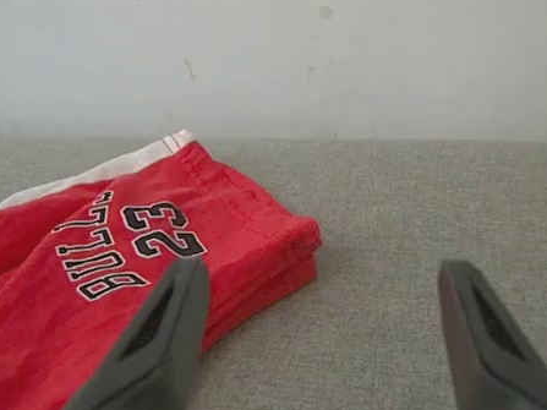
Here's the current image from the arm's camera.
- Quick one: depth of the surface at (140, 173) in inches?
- Its depth is about 13.4 inches.
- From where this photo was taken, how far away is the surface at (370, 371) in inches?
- About 9.1 inches.
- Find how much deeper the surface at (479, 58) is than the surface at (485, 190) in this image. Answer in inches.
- Roughly 5.0 inches farther from the camera.
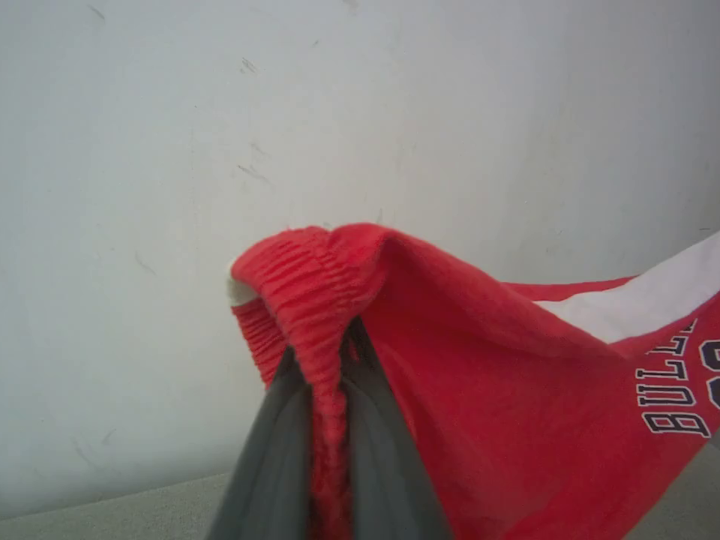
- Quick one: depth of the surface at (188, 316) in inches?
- Its depth is about 16.6 inches.
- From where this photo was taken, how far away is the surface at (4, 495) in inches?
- About 17.1 inches.
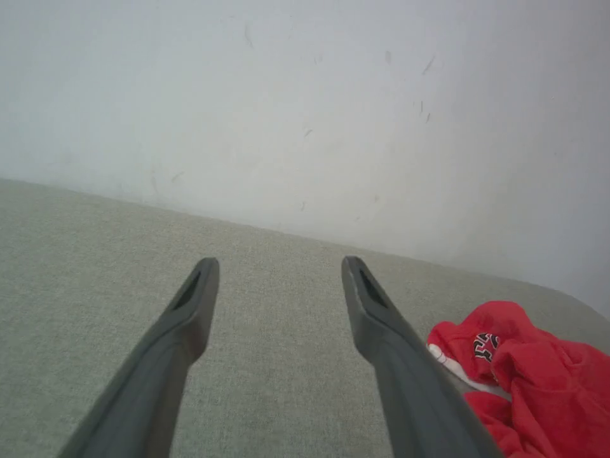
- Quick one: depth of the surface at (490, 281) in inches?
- Its depth is about 19.6 inches.
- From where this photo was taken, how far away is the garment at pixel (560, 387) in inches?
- About 8.7 inches.
